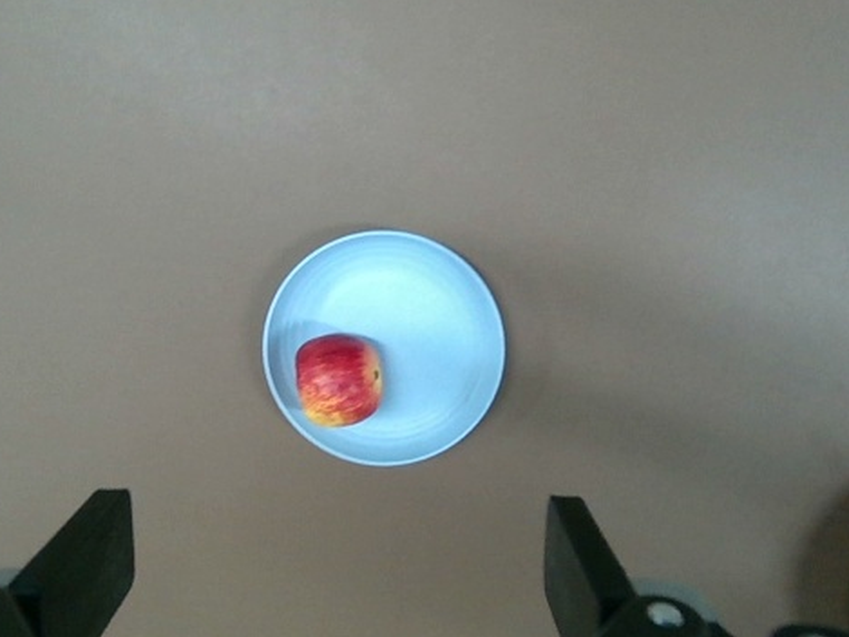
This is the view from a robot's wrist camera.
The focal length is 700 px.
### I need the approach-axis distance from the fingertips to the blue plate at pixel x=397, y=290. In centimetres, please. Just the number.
43.0

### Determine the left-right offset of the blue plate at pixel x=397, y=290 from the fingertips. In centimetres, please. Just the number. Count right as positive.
2.1

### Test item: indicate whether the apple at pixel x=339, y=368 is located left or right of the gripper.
left

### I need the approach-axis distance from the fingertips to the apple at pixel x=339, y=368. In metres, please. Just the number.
0.374

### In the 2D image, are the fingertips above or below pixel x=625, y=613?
above

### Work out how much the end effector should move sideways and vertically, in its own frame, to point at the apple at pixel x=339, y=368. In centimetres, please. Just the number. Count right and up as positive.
[-2.5, -4.5]

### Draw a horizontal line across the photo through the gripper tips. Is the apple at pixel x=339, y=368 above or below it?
above

